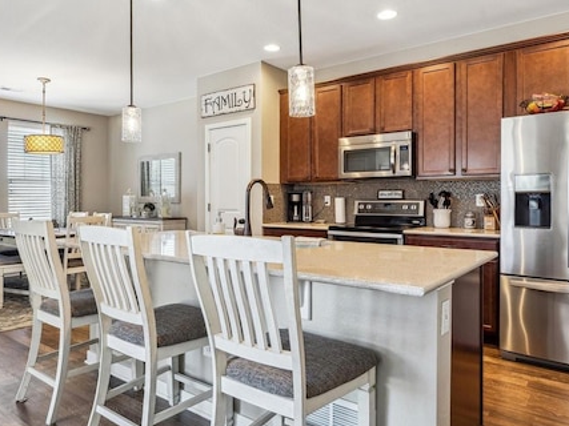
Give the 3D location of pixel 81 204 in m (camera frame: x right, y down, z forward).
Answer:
(-3.36, -0.15, 7.23)

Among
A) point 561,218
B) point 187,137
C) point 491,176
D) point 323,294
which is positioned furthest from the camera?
point 187,137

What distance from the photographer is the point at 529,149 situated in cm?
327

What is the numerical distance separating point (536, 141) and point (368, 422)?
2449mm

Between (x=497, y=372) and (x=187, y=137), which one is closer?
(x=497, y=372)

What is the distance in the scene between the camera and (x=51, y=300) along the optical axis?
2542 millimetres

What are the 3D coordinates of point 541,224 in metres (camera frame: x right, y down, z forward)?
(1.81, 0.07, 3.28)

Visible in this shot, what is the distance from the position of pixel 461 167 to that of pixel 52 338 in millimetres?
3772

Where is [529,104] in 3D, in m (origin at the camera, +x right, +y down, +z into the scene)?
(1.84, -0.83, 3.45)

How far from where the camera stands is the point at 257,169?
15.6ft

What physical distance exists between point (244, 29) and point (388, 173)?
1.87 meters

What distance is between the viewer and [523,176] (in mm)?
3312

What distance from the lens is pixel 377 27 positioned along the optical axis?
3825 mm

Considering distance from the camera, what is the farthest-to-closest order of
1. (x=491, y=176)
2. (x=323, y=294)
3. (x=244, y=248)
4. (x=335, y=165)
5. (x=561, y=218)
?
(x=335, y=165) → (x=491, y=176) → (x=561, y=218) → (x=323, y=294) → (x=244, y=248)

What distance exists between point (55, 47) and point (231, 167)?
2122 millimetres

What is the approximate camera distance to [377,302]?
5.93 ft

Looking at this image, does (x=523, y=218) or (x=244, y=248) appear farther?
(x=523, y=218)

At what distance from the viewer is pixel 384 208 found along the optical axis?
182 inches

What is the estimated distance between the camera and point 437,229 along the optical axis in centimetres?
404

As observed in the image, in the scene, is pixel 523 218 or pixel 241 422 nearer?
pixel 241 422

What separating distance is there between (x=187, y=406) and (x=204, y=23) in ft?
9.61

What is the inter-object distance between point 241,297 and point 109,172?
6816mm

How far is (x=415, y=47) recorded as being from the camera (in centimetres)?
431
